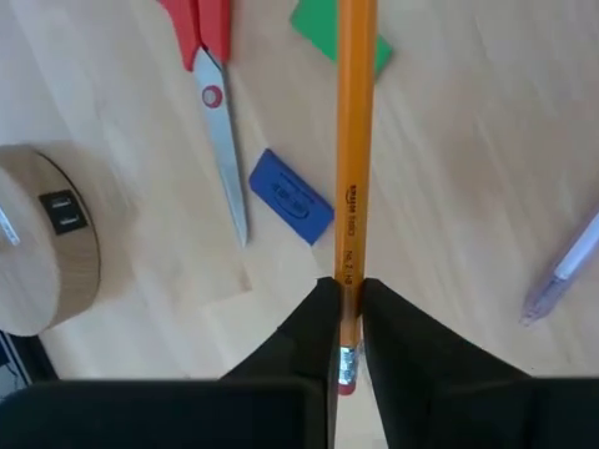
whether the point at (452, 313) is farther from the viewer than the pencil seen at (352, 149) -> yes
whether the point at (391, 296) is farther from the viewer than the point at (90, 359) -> no
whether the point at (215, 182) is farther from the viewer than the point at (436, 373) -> yes
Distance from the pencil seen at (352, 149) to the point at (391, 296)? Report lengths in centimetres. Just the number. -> 4
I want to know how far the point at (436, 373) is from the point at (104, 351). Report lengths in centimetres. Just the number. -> 32
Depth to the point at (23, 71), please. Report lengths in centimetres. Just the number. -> 28
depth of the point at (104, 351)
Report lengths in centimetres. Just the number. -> 32
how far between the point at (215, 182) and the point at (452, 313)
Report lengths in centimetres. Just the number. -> 14
